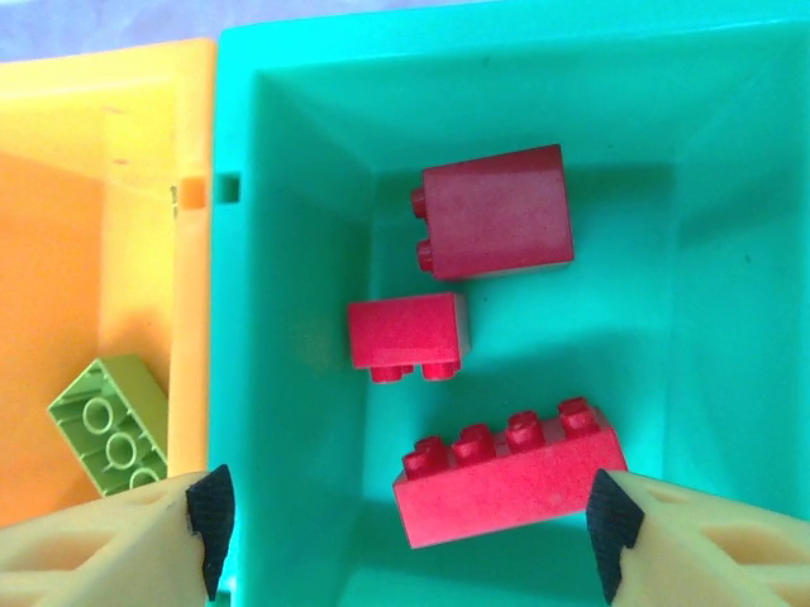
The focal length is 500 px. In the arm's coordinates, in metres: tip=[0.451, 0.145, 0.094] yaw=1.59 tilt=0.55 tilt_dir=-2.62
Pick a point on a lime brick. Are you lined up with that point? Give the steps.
Lime brick: at (112, 419)
Where the gripper would land: (462, 431)
Gap right in the picture ≈ -0.129 m
Gap up in the picture ≈ -0.003 m
Picture right, in the arm's axes = (cos(yaw), sin(yaw)) = (cos(1.59), sin(1.59)) = (-0.019, 1.000)
Picture up, in the arm's axes = (-sin(yaw), cos(yaw)) = (-1.000, -0.019)
Move = gap right · picture right + gap up · picture up = -0.129 · (-0.019, 1.000) + (-0.003) · (-1.000, -0.019) = (0.005, -0.129) m
Target = tip + move = (0.451, 0.145) + (0.005, -0.129) = (0.456, 0.016) m
Distance to move = √(0.005² + (-0.129)²) = 0.129 m
Lined up (within 0.02 m)? 0.129 ≥ 0.02, so no
